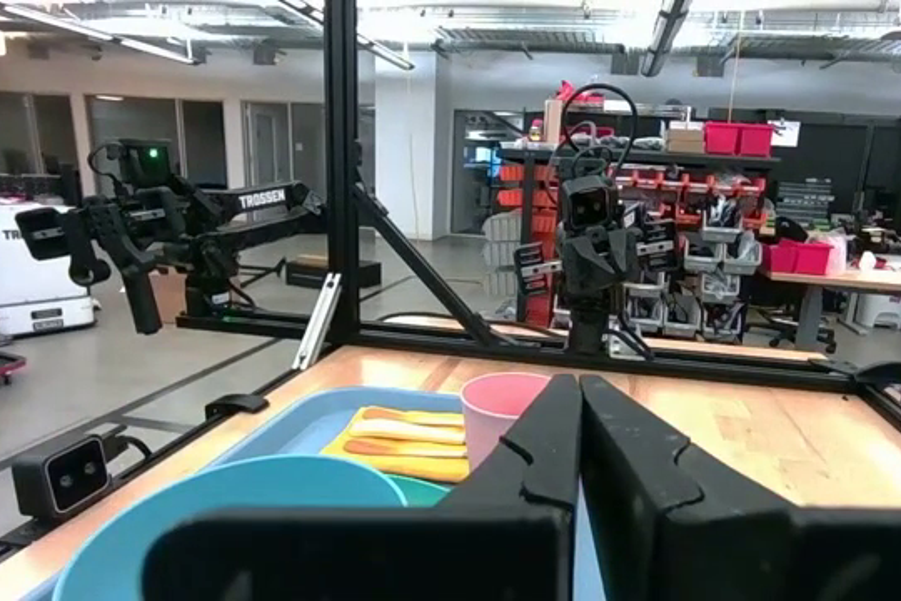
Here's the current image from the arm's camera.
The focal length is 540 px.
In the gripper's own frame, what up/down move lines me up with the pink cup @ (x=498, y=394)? Down 15.1 cm
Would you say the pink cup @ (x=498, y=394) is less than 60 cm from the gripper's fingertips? Yep
